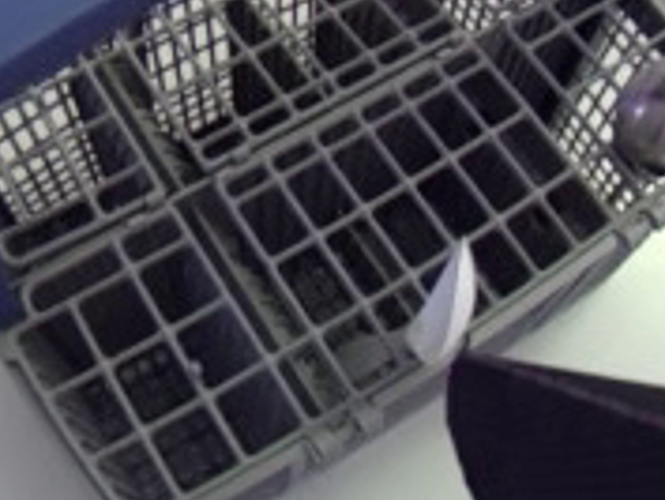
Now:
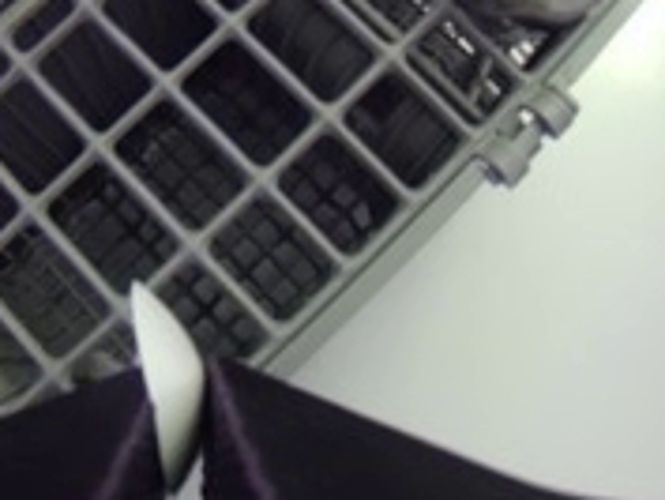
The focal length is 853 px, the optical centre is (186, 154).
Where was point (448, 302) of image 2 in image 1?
hidden
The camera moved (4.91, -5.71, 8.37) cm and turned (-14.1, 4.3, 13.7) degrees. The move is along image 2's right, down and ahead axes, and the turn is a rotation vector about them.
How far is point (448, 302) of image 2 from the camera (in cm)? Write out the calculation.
Same point in image 1: hidden, so can't triangulate
Depth by eye ≈ 23.7 cm
